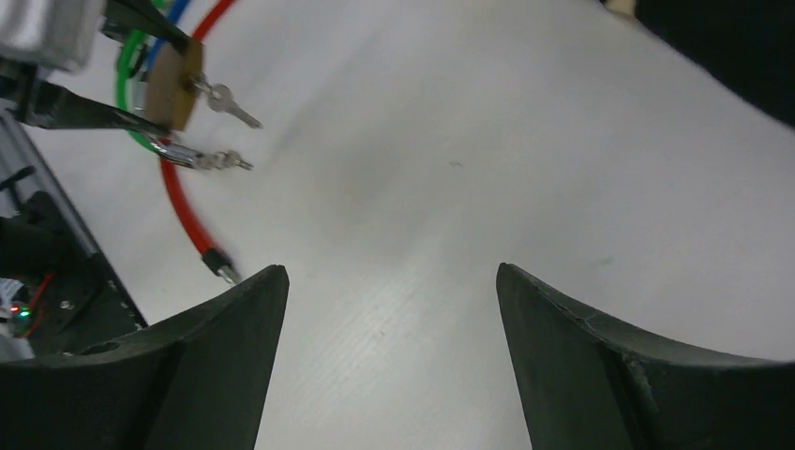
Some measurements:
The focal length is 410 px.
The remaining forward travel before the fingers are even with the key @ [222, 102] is 0.170 meters.
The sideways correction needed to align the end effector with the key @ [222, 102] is 0.122 meters left.
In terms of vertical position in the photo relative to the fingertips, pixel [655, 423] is further down.
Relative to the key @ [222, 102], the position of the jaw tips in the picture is lower.
